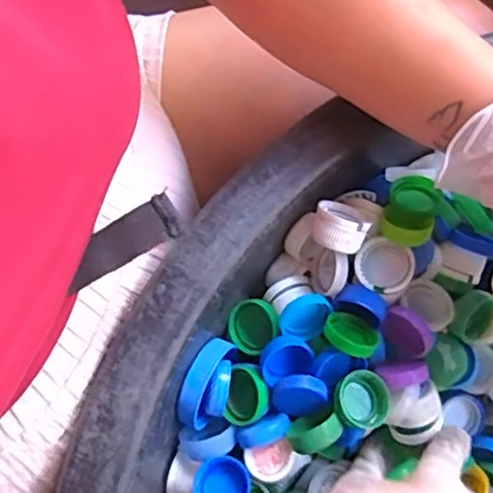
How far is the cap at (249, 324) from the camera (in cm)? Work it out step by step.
Edges: (252, 298), (252, 356)
Real size ≈ 3.4 cm
Apparent size = 356 − 298 = 58 px
Focal length ≈ 630 px
Depth = focal length × real size / apparent size = 630 × 3.4 / 58 = 36.9 cm
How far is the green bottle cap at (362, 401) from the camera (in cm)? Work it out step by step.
Edges: (366, 369), (367, 432)
Real size ≈ 3.5 cm
Apparent size = √((367 − 366)² + (432 − 369)²) = 63 px
Depth = focal length × real size / apparent size = 630 × 3.5 / 63 = 35.0 cm
